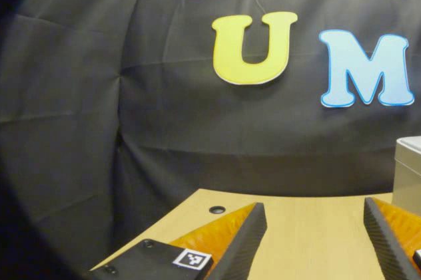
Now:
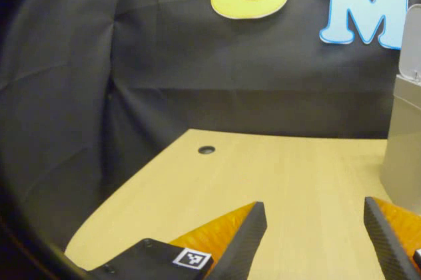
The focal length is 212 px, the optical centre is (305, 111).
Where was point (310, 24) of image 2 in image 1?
[311, 88]
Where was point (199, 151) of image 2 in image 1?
[210, 210]
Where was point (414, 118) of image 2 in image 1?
[415, 181]
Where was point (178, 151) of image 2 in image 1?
[189, 209]
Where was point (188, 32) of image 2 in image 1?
[194, 96]
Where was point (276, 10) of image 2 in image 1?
[277, 75]
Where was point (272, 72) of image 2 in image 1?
[278, 137]
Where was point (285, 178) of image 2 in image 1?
[296, 240]
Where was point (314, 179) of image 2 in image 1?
[324, 240]
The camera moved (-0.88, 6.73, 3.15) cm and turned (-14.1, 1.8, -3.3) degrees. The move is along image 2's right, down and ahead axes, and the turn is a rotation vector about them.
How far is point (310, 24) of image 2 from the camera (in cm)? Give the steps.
Match in image 1: (311, 88)
Lens distortion: too large to triangulate
Depth by eye ≈ 68.8 cm
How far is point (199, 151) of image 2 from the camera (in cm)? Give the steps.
Match in image 1: (210, 210)
Lens distortion: too large to triangulate
Depth by eye ≈ 65.7 cm
